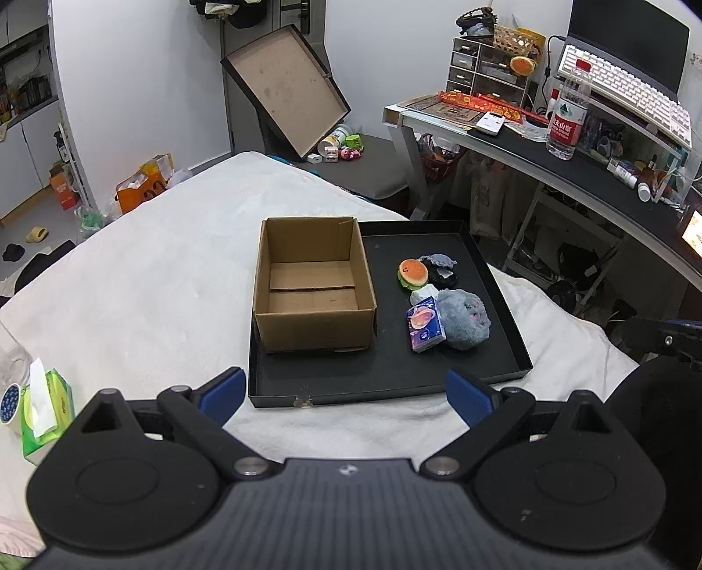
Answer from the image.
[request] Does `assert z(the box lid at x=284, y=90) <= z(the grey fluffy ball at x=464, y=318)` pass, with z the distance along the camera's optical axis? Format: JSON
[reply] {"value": "no"}
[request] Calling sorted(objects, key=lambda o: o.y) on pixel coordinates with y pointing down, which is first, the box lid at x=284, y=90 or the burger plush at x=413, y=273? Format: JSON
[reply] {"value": "the box lid"}
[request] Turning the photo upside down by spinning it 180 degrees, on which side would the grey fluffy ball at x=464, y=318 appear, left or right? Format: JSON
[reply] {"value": "left"}
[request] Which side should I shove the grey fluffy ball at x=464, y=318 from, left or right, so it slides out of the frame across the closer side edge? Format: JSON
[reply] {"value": "left"}
